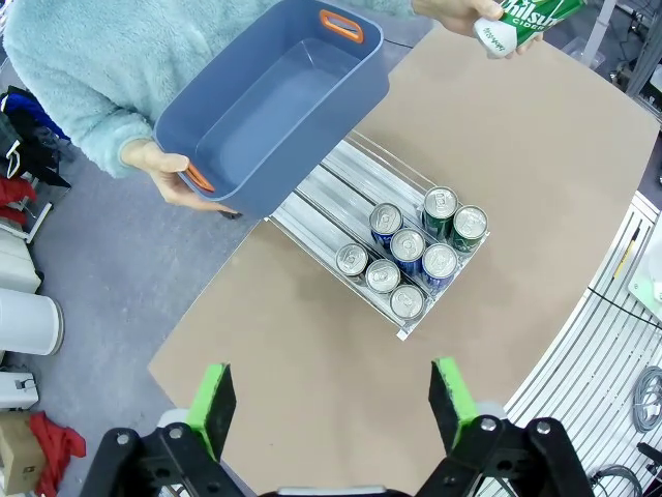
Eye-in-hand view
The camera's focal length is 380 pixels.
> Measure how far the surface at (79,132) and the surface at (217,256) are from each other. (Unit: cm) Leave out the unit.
130.0
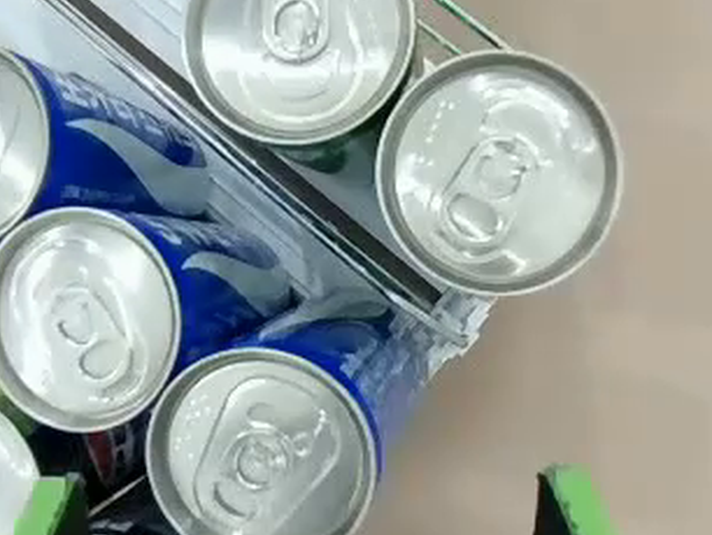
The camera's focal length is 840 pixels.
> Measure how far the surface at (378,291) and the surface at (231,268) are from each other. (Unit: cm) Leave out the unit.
9.8
